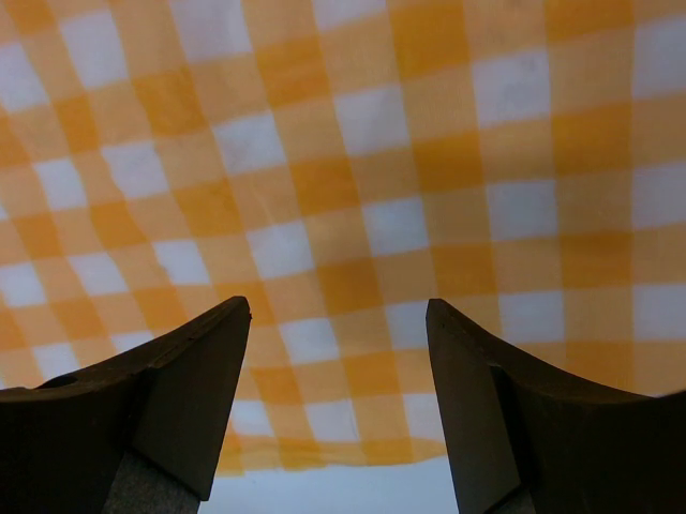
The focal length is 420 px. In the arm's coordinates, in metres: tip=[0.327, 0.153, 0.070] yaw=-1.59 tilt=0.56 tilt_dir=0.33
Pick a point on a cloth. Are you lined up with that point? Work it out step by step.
Cloth: pixel (354, 161)
Where the gripper would land: (364, 258)
Offset right in the picture ≈ -0.005 m
Offset up in the picture ≈ 0.045 m
Picture right, in the arm's axes = (cos(yaw), sin(yaw)) = (cos(-1.59), sin(-1.59)) = (-0.019, -1.000)
Picture up, in the arm's axes = (-sin(yaw), cos(yaw)) = (1.000, -0.019)
Move = offset right × picture right + offset up × picture up = -0.005 × (-0.019, -1.000) + 0.045 × (1.000, -0.019) = (0.045, 0.004) m
Goal = tip + move = (0.327, 0.153) + (0.045, 0.004) = (0.372, 0.157) m
Distance to move = √(0.045² + 0.004²) = 0.045 m
Lined up (within 0.02 m)? 0.045 ≥ 0.02, so no
